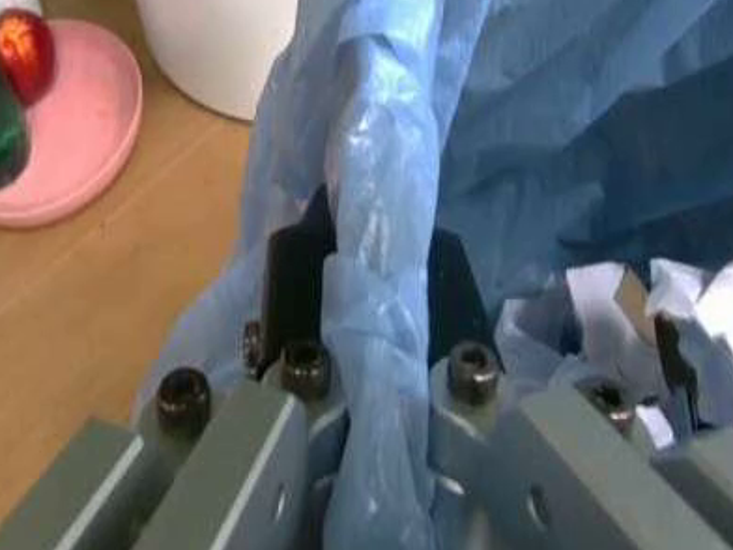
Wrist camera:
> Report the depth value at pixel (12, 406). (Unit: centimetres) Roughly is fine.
49 cm
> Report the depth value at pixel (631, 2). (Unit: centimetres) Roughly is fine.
20 cm
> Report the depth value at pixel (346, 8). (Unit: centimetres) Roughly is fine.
11 cm
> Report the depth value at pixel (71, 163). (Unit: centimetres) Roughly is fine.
59 cm
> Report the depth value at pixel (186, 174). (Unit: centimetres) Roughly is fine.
60 cm
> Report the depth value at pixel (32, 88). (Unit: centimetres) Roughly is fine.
59 cm
